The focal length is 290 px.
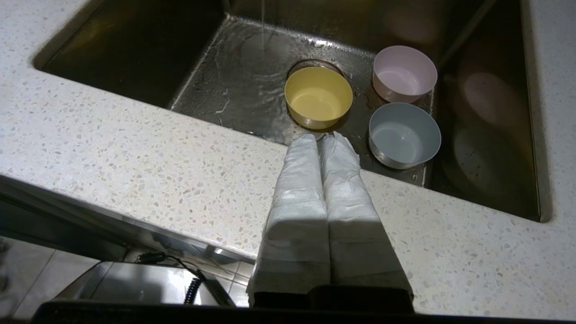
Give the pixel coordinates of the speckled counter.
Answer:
(135,148)

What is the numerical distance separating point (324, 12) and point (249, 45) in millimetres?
169

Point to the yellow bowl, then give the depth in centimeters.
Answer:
(318,96), 55.8 centimeters

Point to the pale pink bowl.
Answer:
(404, 73)

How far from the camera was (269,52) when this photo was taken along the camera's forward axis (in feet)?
2.02

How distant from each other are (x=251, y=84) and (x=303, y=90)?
10.6 centimetres

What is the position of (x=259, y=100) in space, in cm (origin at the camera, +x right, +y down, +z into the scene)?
(-5.7, -12.0, 56.0)

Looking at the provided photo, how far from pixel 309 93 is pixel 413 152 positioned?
219 millimetres

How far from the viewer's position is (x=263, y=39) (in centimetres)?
63.1

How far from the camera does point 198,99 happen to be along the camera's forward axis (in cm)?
55.4

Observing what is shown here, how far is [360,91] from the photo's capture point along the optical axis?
0.58 meters

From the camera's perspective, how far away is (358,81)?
0.60m

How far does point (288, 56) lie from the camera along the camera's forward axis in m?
0.61

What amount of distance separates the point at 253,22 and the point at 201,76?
0.18 meters

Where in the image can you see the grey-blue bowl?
(404,135)

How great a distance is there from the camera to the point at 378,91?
1.880ft

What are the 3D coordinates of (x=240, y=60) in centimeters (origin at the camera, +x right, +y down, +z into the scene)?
(-10.0, -21.4, 60.1)

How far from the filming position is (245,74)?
0.58 metres
